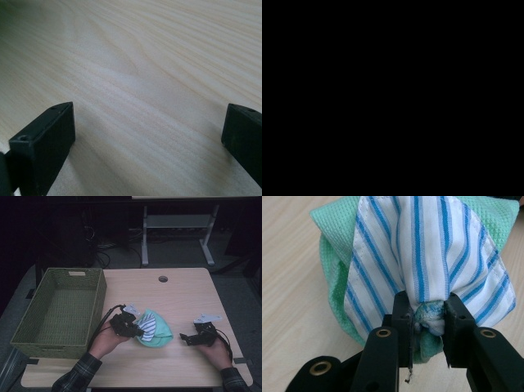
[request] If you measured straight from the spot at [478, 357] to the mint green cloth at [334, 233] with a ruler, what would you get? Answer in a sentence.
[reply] Measured in 3D, the distance from the spot at [478, 357] to the mint green cloth at [334, 233] is 3.8 inches.
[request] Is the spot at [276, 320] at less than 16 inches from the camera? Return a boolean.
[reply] True
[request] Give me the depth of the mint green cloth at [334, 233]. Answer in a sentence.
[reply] The estimated depth of the mint green cloth at [334, 233] from the camera is 4.1 inches.
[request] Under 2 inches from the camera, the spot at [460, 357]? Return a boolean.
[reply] False
